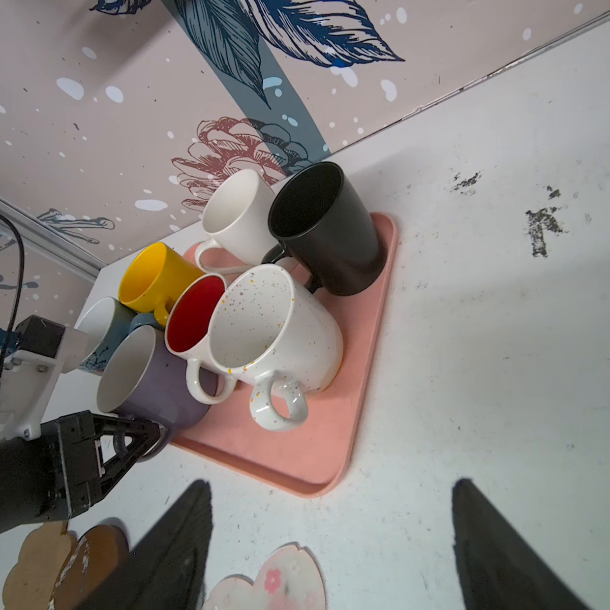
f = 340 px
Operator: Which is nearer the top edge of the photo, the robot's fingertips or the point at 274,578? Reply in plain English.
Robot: The robot's fingertips are closer to the top edge than the point at 274,578.
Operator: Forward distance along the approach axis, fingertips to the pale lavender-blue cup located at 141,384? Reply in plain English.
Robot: Ignoring sideways offset, the pale lavender-blue cup located at 141,384 is ahead of the fingertips along the gripper's pointing direction by 19.2 centimeters.
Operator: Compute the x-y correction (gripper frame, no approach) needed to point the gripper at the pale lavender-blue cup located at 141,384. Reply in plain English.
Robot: To line the gripper up with the pale lavender-blue cup located at 141,384 in its own frame, it should move 17.4 centimeters to the left and 12.2 centimeters down.
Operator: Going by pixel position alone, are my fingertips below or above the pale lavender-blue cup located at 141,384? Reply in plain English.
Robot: In the picture, the fingertips are below the pale lavender-blue cup located at 141,384.
